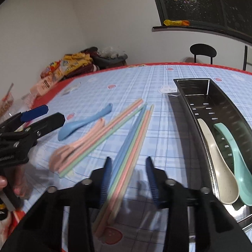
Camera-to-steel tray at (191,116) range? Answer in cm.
Close to 14.9 cm.
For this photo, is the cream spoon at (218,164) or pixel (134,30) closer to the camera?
The cream spoon at (218,164), it seems.
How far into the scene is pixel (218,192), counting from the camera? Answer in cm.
Estimated at 7.1 cm.
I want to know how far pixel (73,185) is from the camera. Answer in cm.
15.5 cm or so.
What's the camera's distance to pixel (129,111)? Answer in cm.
Roughly 25.0 cm.
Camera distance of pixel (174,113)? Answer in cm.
The depth is 21.5 cm.
